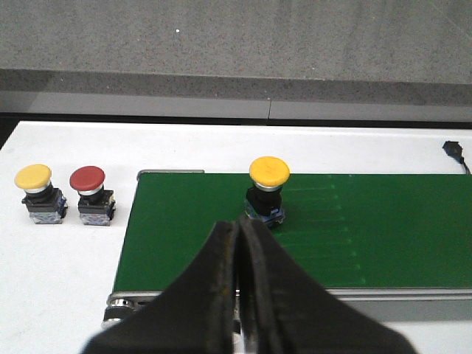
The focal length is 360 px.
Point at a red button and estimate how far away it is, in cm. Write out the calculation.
Location: (89, 177)
Edges: (70, 178), (104, 178)
Size in pixels = 104 − 70 = 34 px
Real size ≈ 3.7 cm
Distance from the camera = focal length × real size / size in pixels = 360 × 3.7 / 34 = 39.2 cm
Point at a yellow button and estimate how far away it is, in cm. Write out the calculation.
Location: (269, 171)
Edges: (250, 171), (289, 171)
Size in pixels = 289 − 250 = 39 px
Real size ≈ 3.8 cm
Distance from the camera = focal length × real size / size in pixels = 360 × 3.8 / 39 = 35.1 cm
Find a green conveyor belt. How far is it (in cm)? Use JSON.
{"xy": [358, 230], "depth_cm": 38.5}
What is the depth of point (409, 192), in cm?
42.7
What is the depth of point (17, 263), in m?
0.415
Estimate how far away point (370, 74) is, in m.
0.571
